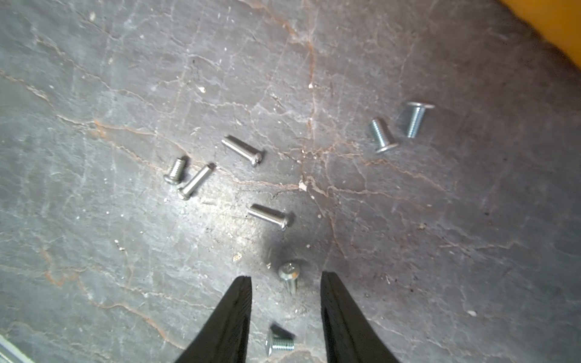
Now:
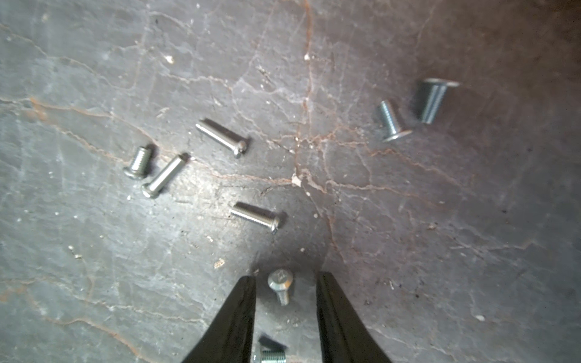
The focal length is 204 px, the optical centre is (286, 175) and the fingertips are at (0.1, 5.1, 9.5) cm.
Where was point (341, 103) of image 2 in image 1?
[339, 122]
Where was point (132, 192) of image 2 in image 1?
[168, 195]
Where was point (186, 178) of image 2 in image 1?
[212, 183]
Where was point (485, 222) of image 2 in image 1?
[470, 223]
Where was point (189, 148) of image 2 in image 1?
[215, 159]
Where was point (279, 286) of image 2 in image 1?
[288, 276]
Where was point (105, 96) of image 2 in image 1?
[151, 118]
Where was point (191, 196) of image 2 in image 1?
[215, 198]
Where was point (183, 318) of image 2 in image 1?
[205, 306]
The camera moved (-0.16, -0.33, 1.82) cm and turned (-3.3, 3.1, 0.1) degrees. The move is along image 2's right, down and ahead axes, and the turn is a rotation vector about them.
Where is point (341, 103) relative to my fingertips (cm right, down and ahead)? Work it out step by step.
Same point in image 1: (339, 122)
Lens distortion: small
With the camera's turn undone = (339, 122) rotated by (3.3, -3.1, -0.1) degrees = (328, 110)
Disparity in x = 328 - 341 = -13 px
Pixels from centre = 328 - 286 = 42 px
Depth = (focal length * move right - pixels from centre * move ahead) / disparity = (204 * (-0.16) - 42 * 1.82) / (-13) = (-32.64 - 76.44) / (-13) = -109.08 / (-13) = 8.4 cm
Right of the camera ~ 2.3 cm
Down from the camera ~ -2.8 cm
From the fingertips = (right, down, depth) - fingertips = (2.3, -2.8, 8.4) - (0.1, 5.1, 9.5) = (2.2, -7.9, -1.1) cm
Between the fingers? no
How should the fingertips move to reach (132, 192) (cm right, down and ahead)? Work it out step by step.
Same point in image 1: (168, 195)
Lens distortion: small
With the camera's turn undone = (168, 195) rotated by (3.3, -3.1, -0.1) degrees = (153, 184)
Disparity in x = 153 - 132 = 21 px
Pixels from centre = 153 - 286 = -133 px
Depth = (focal length * move right - pixels from centre * move ahead) / disparity = (204 * (-0.16) - (-133) * 1.82) / 21 = (-32.64 - (-242.06)) / 21 = 209.42 / 21 = 10.0 cm
Right of the camera = (x - centre x) * depth / focal length = (132 - 286) * 10.0 / 204 = -7.5 cm
Down from the camera = (y - centre y) * depth / focal length = (192 - 175) * 10.0 / 204 = 0.8 cm
From the fingertips = (right, down, depth) - fingertips = (-7.5, 0.8, 10.0) - (0.1, 5.1, 9.5) = (-7.6, -4.3, 0.5) cm
Between the fingers? no
